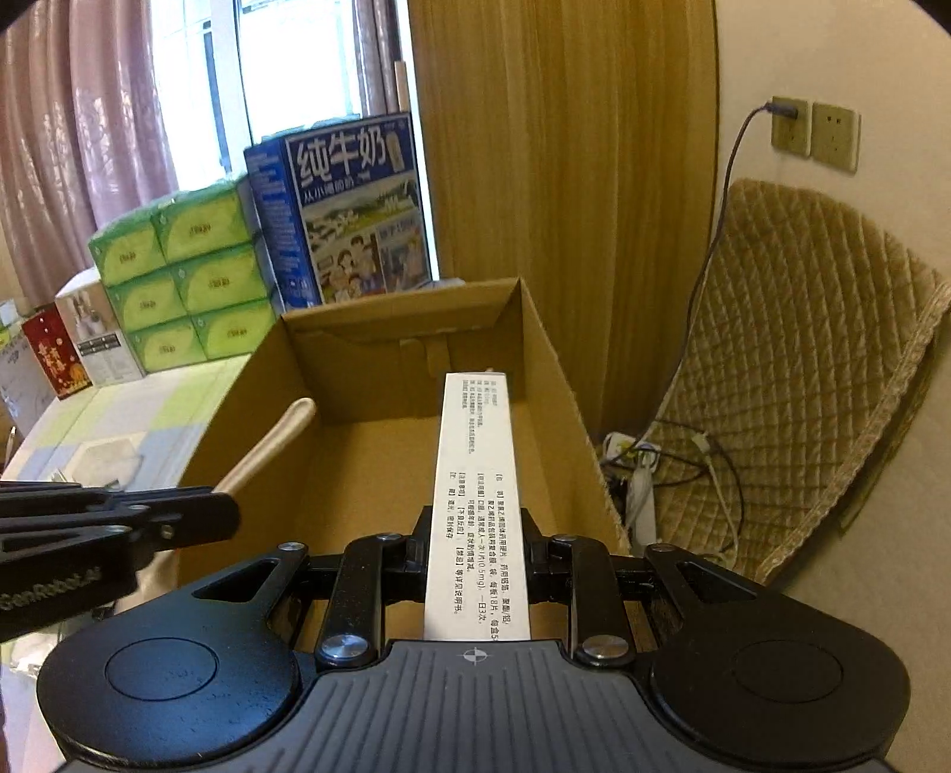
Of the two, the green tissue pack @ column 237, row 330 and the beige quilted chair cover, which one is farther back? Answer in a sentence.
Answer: From the camera's viewpoint, the farther of the green tissue pack @ column 237, row 330 and the beige quilted chair cover is the green tissue pack.
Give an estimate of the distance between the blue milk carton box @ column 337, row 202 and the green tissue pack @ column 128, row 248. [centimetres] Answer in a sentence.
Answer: The distance of the blue milk carton box @ column 337, row 202 from the green tissue pack @ column 128, row 248 is about 30.4 cm.
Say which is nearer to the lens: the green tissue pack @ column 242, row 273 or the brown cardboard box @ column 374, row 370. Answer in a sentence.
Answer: Out of the green tissue pack @ column 242, row 273 and the brown cardboard box @ column 374, row 370, closest to the camera is the brown cardboard box.
